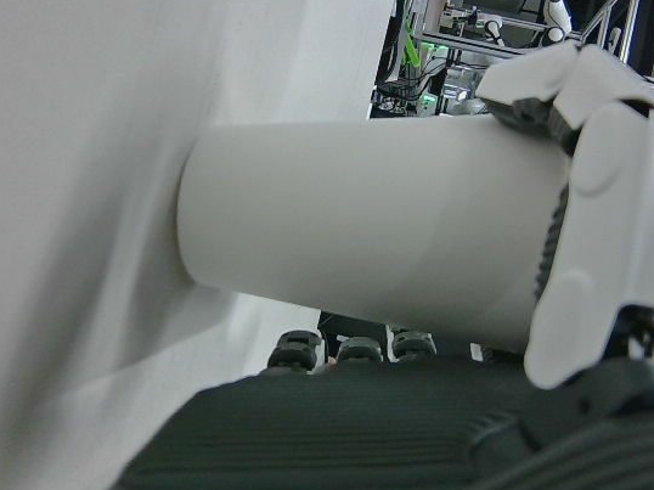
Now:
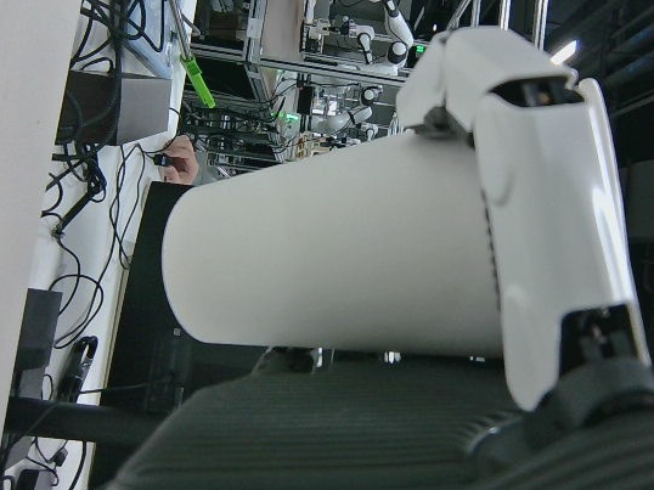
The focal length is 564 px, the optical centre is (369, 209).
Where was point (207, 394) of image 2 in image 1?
on the gripper
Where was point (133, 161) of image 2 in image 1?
hidden
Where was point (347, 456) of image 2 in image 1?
on the gripper
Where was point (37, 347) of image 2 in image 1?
hidden
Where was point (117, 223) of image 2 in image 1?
hidden
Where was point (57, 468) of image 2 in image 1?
hidden
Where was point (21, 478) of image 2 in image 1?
hidden
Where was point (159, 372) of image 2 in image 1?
hidden
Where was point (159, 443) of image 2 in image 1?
on the gripper
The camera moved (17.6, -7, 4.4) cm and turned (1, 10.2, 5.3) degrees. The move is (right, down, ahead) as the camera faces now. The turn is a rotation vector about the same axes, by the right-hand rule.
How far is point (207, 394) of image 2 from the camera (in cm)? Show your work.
In image 1: it moves with the camera, so can't triangulate
Depth by eye ≈ 12.1 cm
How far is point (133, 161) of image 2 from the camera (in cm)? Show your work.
In image 1: hidden, so can't triangulate
Depth by eye ≈ 93.6 cm
